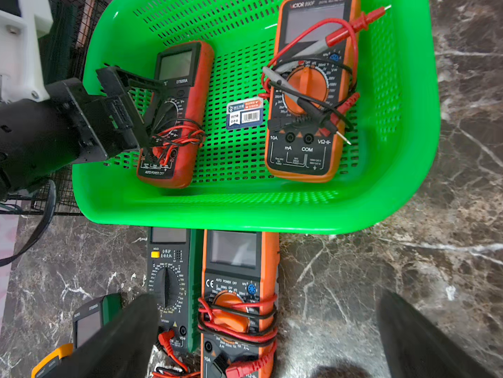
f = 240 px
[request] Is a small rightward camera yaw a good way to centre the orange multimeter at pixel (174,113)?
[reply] No
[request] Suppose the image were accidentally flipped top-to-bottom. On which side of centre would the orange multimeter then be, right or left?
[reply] Left
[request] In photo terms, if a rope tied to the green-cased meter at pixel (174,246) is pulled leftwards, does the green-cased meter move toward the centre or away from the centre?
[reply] Away from the centre
